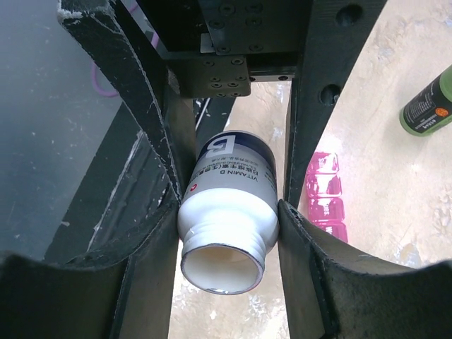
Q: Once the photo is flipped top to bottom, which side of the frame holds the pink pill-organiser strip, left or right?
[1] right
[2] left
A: [1] right
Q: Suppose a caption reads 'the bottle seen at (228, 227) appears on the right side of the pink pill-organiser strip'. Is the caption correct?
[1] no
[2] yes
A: [1] no
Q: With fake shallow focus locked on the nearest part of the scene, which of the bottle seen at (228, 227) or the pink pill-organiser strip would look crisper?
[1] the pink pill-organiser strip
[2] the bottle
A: [2] the bottle
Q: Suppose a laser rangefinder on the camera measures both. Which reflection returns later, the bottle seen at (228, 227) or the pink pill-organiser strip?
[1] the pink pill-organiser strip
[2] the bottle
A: [1] the pink pill-organiser strip
